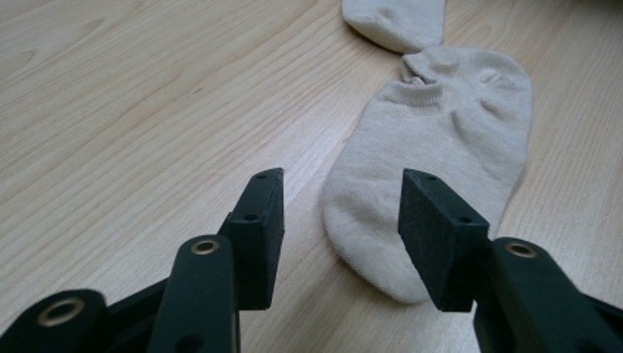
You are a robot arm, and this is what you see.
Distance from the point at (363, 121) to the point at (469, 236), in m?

Straight line: 0.118 metres.

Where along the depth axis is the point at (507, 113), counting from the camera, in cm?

I'd say 18.0 centimetres.

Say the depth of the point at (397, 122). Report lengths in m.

The camera is 0.178 metres from the point at (397, 122).

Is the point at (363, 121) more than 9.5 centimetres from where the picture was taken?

Yep.

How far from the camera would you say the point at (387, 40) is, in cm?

About 22.0 centimetres.

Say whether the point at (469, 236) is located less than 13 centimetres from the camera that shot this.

Yep.

